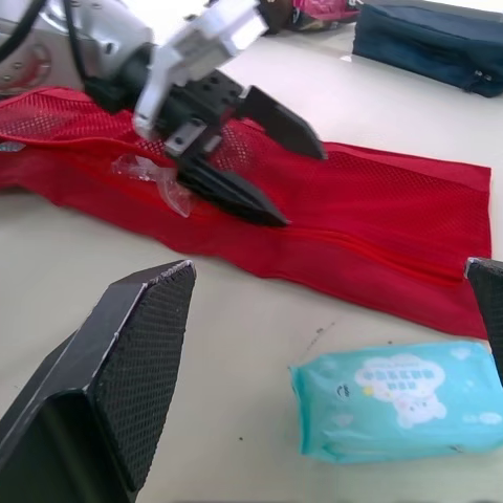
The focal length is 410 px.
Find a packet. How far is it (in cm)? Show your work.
Pixel: (407, 403)
Edge pixels: (402, 344), (412, 458)
Span in pixels = √((412 − 402)² + (458 − 344)²) = 114 px
True span ≈ 4.9 cm
Distance = focal length × true span / span in pixels = 410 × 4.9 / 114 = 17.6 cm
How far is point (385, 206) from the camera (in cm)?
30.0
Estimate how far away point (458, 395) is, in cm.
17.7
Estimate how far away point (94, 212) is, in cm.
28.6
